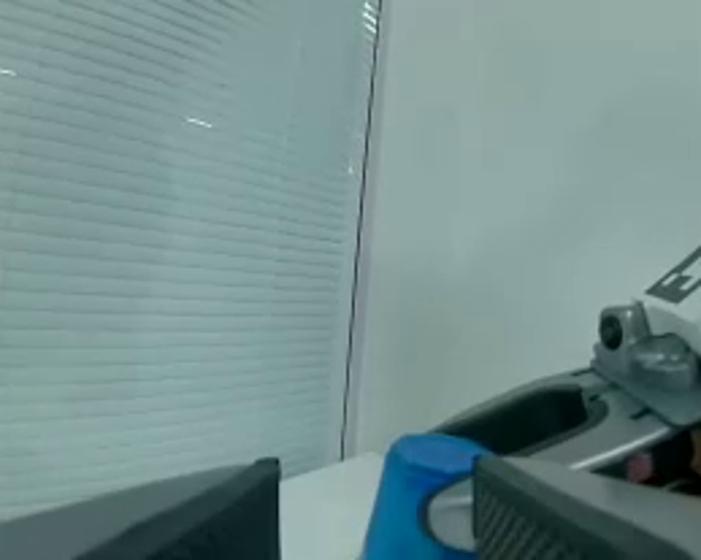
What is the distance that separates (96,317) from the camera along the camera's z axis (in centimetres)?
46.6

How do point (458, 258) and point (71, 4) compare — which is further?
point (458, 258)

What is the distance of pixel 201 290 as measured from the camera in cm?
56.5

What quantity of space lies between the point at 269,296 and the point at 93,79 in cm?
39.5

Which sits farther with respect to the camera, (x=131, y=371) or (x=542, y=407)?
(x=131, y=371)

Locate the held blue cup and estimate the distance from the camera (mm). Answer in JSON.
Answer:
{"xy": [418, 547], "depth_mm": 146}

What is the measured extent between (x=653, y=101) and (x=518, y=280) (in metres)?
0.434

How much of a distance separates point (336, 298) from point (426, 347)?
7.99 inches

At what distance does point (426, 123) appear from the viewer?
2.705 ft

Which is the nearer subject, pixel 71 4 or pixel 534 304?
pixel 71 4

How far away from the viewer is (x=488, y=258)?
0.802 m

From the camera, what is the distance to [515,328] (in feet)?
2.452

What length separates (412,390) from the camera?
77.4cm

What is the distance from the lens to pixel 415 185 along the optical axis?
2.649 ft

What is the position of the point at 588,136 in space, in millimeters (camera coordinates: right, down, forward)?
(462, -277, 690)

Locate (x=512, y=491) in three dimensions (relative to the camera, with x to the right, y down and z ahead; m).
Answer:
(0.034, 0.046, 0.079)

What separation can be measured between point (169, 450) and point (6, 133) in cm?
45.7

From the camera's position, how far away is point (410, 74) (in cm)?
77.1
